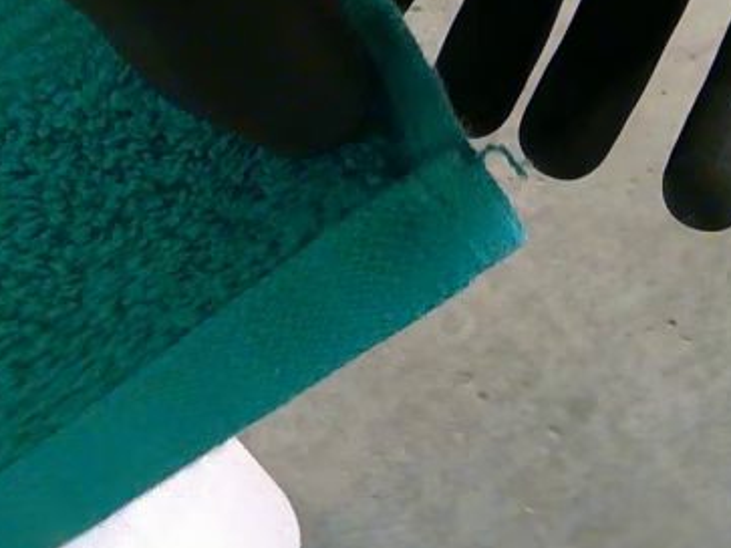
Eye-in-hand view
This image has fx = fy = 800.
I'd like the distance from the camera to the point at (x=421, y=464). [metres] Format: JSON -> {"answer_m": 0.741}
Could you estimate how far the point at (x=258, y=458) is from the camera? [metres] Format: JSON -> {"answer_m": 0.769}
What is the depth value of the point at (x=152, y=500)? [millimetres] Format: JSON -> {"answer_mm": 625}
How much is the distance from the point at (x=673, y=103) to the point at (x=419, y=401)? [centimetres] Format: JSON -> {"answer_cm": 34.0}
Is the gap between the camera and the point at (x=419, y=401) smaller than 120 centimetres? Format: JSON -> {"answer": true}
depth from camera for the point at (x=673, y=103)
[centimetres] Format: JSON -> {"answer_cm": 60.8}
